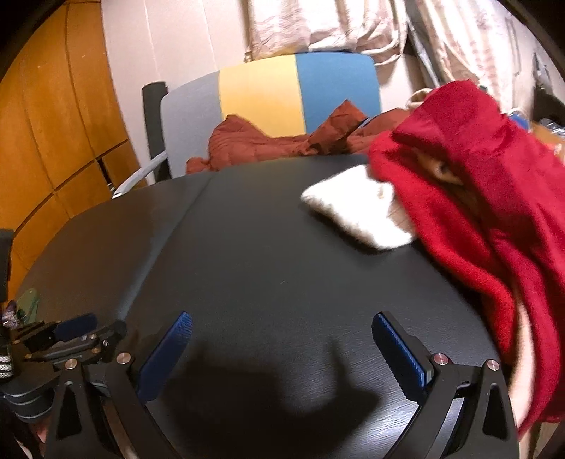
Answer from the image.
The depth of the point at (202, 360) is 17 centimetres.
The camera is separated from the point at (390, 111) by 62 centimetres.
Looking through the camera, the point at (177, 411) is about 13 centimetres away.
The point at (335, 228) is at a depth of 28 centimetres.
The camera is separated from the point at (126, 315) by 22 centimetres.
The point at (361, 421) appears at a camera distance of 11 centimetres.
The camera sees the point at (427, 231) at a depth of 20 centimetres.
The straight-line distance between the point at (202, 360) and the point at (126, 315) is 14 centimetres.
